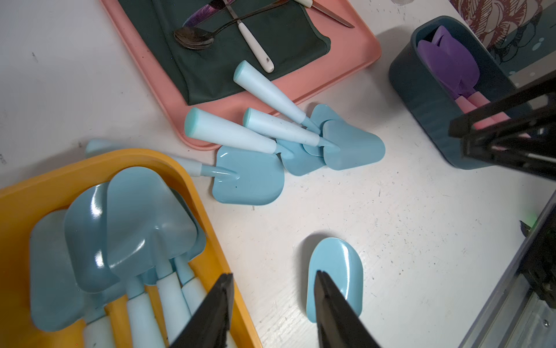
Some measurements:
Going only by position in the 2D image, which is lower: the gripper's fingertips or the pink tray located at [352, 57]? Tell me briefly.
The gripper's fingertips are lower in the 2D image.

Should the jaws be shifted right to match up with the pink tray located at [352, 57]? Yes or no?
yes

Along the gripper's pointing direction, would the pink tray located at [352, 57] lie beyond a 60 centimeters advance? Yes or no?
no

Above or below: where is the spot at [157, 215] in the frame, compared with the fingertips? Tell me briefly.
In the frame, the spot at [157, 215] is above the fingertips.

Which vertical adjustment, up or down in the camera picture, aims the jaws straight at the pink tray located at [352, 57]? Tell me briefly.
Shift up.

